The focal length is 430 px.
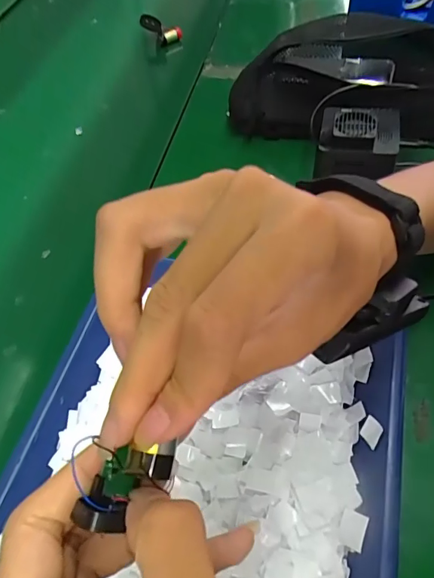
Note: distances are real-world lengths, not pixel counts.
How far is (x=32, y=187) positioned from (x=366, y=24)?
1.427 feet

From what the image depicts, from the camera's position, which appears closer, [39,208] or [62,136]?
[39,208]

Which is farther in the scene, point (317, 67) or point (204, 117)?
point (204, 117)

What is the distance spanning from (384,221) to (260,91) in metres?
0.36

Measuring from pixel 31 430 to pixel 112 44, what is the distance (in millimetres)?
650

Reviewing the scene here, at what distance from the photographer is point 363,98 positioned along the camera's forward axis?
440 mm

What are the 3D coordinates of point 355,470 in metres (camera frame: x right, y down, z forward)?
(0.093, 0.121, 0.287)

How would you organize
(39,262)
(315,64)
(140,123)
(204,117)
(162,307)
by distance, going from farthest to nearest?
1. (140,123)
2. (204,117)
3. (315,64)
4. (39,262)
5. (162,307)

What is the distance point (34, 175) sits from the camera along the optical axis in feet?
1.71

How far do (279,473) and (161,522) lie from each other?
0.620 ft

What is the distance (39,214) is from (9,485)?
0.972 ft

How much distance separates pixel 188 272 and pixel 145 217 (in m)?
0.02

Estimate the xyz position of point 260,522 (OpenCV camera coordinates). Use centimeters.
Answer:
(2.7, 14.7, 27.1)

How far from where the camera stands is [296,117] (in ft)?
1.65

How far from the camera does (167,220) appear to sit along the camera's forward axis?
14.7 centimetres

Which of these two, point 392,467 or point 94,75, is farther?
point 94,75

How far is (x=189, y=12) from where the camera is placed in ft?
2.59

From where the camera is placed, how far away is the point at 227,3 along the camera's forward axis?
0.74 metres

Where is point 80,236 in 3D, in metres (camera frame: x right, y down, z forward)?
(-0.148, -0.057, 0.468)

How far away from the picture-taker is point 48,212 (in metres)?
0.49

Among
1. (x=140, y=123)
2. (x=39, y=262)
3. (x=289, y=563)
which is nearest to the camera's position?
(x=289, y=563)

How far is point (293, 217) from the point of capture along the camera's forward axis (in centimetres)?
12.9

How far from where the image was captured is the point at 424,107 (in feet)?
1.53
